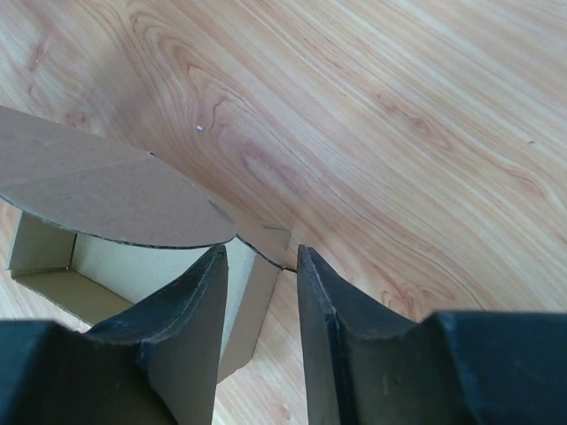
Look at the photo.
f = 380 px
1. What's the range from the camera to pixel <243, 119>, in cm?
~26 cm
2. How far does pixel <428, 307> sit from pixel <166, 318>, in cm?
~17 cm
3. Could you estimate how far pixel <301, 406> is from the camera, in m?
~0.23 m
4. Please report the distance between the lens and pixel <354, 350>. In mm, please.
~55 mm
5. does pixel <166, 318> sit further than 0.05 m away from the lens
yep
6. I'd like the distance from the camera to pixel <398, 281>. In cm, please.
~22 cm
